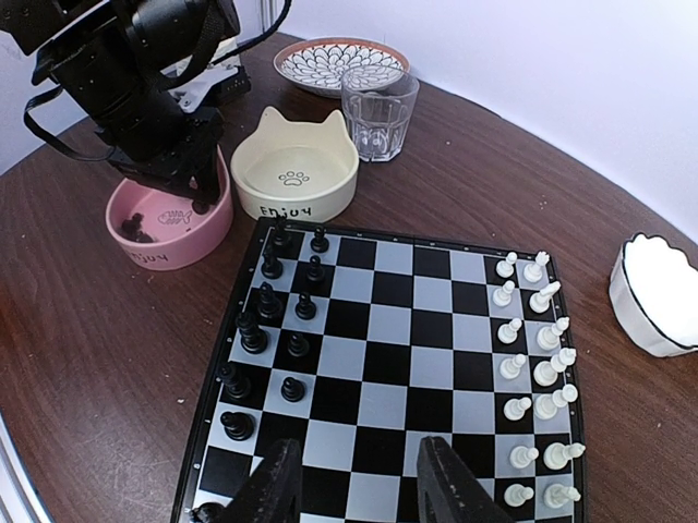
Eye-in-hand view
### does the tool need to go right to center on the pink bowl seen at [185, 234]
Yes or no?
No

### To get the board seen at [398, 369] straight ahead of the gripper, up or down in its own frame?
Down

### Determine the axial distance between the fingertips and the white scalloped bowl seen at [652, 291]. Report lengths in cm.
About 21.2 cm

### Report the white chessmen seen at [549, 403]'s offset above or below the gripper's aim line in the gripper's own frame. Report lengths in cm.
10.0 cm down

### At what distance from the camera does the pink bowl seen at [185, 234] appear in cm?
About 29.2 cm

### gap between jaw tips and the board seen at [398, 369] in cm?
About 16.4 cm

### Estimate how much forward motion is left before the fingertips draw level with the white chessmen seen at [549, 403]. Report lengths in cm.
About 10.5 cm

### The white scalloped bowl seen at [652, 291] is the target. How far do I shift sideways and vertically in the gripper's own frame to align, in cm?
32.5 cm to the right, 7.2 cm down

